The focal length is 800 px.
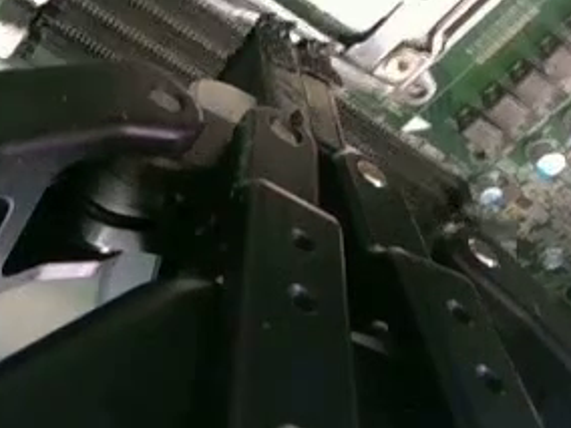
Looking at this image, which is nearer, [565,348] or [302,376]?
[302,376]

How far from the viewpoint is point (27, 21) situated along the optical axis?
0.201 metres

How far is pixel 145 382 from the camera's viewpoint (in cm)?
7.3

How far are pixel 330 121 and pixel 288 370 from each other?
6.9 cm

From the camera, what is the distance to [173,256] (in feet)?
0.365

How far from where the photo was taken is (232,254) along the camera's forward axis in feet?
0.296

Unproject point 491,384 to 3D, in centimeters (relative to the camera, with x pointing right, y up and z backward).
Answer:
(2.2, -1.8, -8.8)

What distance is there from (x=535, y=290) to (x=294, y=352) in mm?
56

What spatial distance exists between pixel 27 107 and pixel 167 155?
0.072ft

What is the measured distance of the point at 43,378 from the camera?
68 mm

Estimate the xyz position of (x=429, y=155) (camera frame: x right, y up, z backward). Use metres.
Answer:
(0.044, 0.018, -0.249)

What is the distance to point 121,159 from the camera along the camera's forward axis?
4.08 inches

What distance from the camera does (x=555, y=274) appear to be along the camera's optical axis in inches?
11.17

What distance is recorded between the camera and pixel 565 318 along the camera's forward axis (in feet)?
0.380

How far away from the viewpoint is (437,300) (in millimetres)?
97

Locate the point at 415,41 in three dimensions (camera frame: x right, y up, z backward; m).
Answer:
(0.035, 0.047, -0.217)

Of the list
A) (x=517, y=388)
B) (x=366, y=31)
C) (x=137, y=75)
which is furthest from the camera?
(x=366, y=31)

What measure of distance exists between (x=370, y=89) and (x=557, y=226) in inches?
3.32

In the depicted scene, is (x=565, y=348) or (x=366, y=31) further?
(x=366, y=31)

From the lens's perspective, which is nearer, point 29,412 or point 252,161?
point 29,412

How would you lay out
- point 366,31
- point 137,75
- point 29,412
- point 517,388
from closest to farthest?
point 29,412 < point 517,388 < point 137,75 < point 366,31

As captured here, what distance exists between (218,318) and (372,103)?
0.536 feet
